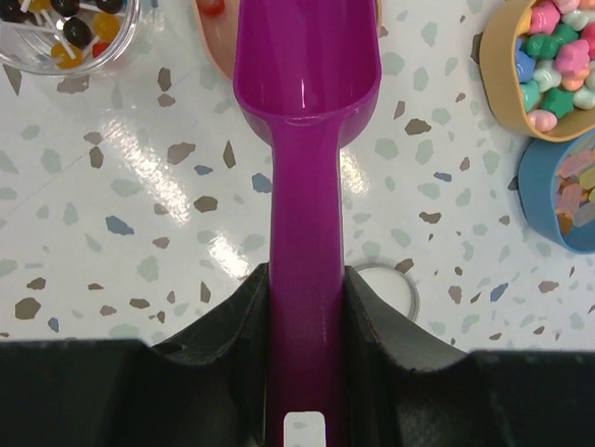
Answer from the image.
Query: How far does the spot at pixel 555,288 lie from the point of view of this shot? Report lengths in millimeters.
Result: 369 mm
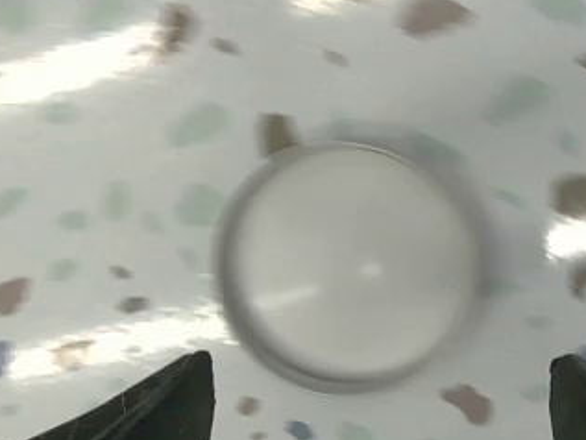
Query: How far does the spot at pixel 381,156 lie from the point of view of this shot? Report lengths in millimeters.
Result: 230 mm
